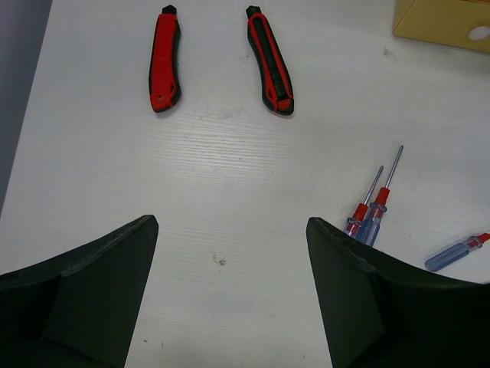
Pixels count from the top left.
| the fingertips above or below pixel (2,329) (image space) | Above. |
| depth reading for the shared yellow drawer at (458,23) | 36 centimeters. |
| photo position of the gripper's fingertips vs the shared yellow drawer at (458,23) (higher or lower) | Lower. |
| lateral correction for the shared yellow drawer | 27 centimeters to the right. |
